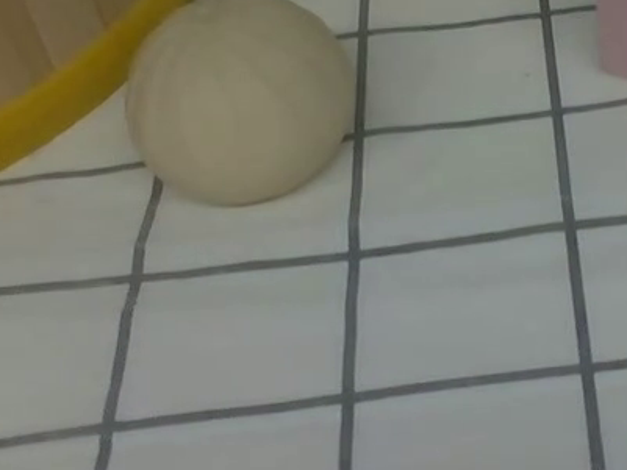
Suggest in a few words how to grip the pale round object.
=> Gently, from both sides
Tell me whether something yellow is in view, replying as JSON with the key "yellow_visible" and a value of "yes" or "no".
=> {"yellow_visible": "yes"}
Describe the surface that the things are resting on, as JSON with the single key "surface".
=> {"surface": "white with a grid of dark grey lines"}
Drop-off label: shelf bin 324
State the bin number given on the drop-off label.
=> The drop-off label gives bin number 324.
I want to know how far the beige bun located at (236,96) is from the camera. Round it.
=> 31 cm.
